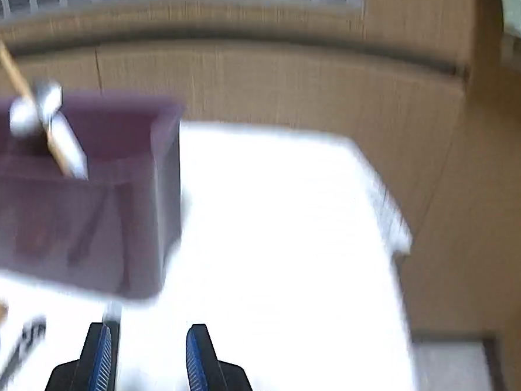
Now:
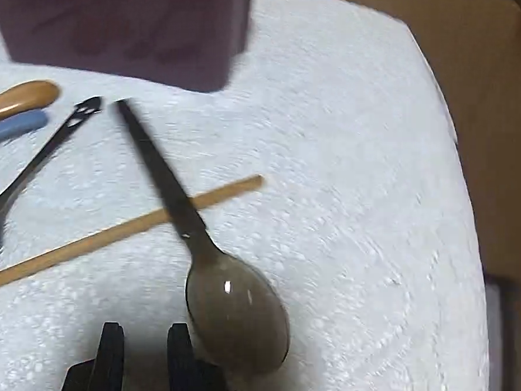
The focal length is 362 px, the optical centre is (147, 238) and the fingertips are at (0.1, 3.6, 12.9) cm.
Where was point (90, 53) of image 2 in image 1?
[33, 256]
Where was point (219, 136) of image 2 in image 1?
[162, 345]
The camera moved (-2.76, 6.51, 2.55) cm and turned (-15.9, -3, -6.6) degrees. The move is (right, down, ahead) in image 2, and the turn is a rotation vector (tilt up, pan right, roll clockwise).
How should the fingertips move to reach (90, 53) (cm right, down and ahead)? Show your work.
Match in image 1: (33, 256)
Lens distortion: too large to triangulate
Depth by eye ≈ 21.8 cm
Right of the camera ≈ -3.8 cm
Down from the camera ≈ -12.4 cm
Offset = (right, down, depth) - fingertips = (-3.8, -12.4, 21.8) - (0.1, 3.6, 12.9) = (-3.9, -16.0, 8.9) cm
Between the fingers? no
